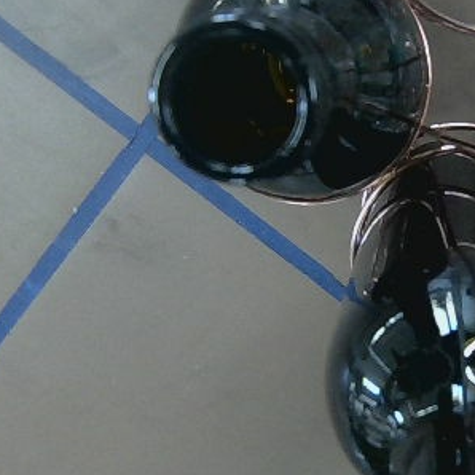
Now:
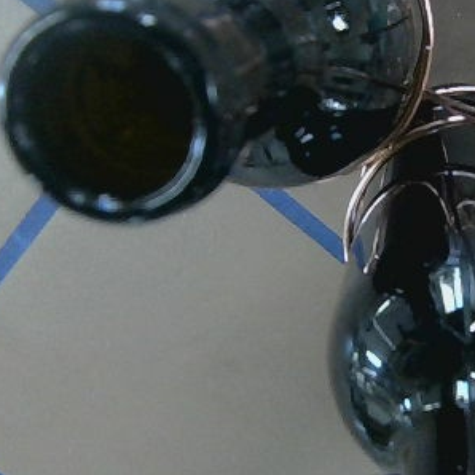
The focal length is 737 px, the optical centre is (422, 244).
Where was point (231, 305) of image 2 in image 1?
[232, 341]
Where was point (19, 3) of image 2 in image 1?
[32, 70]
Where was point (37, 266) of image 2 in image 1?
[48, 312]
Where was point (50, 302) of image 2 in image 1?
[60, 344]
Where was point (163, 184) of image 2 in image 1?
moved
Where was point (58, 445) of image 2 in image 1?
out of view
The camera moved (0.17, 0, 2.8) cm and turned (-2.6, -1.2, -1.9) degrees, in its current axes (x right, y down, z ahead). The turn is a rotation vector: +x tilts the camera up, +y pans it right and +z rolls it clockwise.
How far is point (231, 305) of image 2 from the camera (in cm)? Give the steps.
Match in image 1: (232, 341)
Lens distortion: small
Without the rotation = (232, 341) rotated by (2.6, 1.2, 1.9) degrees = (247, 301)
Disparity in x = 247 - 231 = 16 px
Pixels from centre = 247 - 422 = -175 px
Depth = (focal length * move right - pixels from centre * move ahead) / disparity = (737 * 0.17 - (-175) * 2.8) / 16 = (125.29 - (-490)) / 16 = 615.29 / 16 = 38.5 cm
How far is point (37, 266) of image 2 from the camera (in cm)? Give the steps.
Match in image 1: (48, 312)
Lens distortion: small
Without the rotation = (48, 312) rotated by (2.6, 1.2, 1.9) degrees = (67, 266)
Disparity in x = 67 - 37 = 30 px
Pixels from centre = 67 - 422 = -355 px
Depth = (focal length * move right - pixels from centre * move ahead) / disparity = (737 * 0.17 - (-355) * 2.8) / 30 = (125.29 - (-994)) / 30 = 1119.29 / 30 = 37.3 cm
